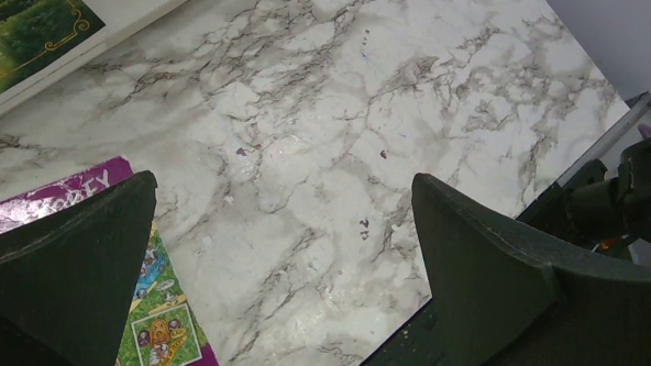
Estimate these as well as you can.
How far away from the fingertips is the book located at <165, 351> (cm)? I'd put it at 21.0 centimetres.
